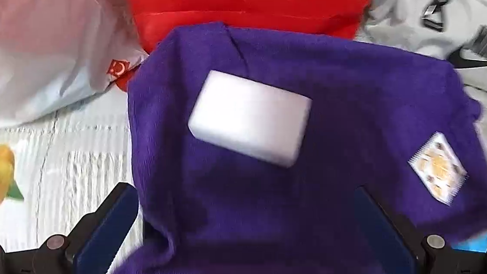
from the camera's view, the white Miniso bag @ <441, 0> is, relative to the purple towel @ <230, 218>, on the right.
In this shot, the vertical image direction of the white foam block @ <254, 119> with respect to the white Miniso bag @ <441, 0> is down.
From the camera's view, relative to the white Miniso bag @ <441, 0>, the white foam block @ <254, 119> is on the left.
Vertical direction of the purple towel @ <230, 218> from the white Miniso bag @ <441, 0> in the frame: down
